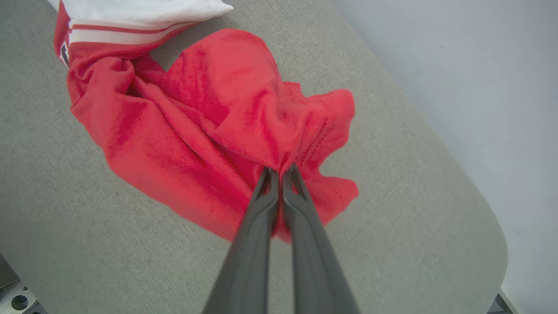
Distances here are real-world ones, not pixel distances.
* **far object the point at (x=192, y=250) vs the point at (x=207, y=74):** the point at (x=192, y=250)
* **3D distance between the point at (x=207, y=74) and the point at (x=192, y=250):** 17 cm
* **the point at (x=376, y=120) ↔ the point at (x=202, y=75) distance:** 23 cm
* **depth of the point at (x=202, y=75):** 18 cm
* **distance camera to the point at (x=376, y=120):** 29 cm
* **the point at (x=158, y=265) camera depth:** 21 cm
